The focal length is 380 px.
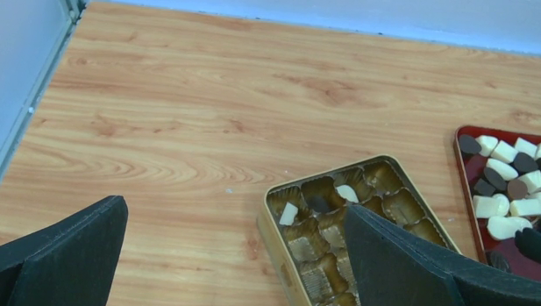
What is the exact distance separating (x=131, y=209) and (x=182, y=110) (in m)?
0.168

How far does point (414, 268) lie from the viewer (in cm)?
9.3

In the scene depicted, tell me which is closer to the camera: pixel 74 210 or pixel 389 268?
pixel 389 268

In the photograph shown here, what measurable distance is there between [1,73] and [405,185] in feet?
1.824

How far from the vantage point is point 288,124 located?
22.07 inches

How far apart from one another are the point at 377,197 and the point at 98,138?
375 mm

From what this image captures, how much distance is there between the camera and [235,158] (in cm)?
51.4

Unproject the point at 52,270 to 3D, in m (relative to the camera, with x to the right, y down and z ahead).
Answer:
(-0.053, 0.029, 0.086)

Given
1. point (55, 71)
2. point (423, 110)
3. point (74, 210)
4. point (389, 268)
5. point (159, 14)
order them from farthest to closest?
point (159, 14), point (423, 110), point (55, 71), point (74, 210), point (389, 268)

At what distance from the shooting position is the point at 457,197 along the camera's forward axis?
1.744ft

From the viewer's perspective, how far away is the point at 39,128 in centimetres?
49.4

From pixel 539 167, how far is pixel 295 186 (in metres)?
0.369

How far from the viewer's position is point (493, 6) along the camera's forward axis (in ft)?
2.230

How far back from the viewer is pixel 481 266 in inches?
3.46

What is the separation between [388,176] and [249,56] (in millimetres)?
299

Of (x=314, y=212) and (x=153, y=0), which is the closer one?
(x=314, y=212)

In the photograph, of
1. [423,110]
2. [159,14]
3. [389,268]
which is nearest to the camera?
[389,268]

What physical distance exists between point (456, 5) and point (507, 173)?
12.25 inches

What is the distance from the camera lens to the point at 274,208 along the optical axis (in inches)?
17.39

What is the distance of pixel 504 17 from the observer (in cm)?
69.6

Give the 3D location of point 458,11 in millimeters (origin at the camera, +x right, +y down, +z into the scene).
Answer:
(322, -244, 687)

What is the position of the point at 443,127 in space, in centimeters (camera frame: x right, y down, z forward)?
(26.1, -3.8, 60.1)

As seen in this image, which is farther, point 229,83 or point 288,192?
point 229,83
